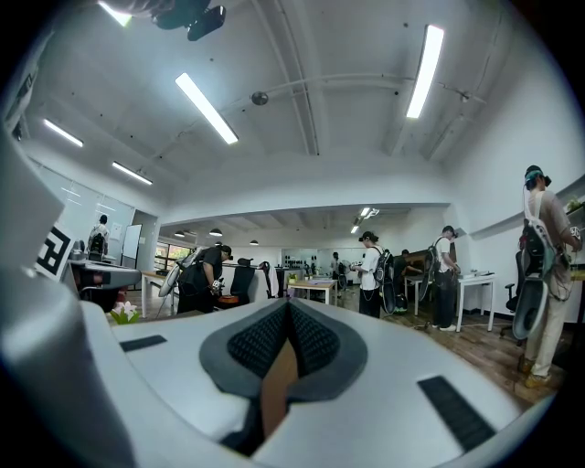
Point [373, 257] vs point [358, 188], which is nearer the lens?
Point [373, 257].
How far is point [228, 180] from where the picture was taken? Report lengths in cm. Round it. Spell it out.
Three hundred twenty-five centimetres.
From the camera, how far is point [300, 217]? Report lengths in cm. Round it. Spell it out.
Four hundred ninety-seven centimetres.
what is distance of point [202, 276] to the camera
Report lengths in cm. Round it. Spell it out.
One hundred thirty-nine centimetres.
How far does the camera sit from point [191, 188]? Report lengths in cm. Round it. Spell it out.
Three hundred sixty-eight centimetres.
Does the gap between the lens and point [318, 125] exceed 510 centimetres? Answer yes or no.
No.
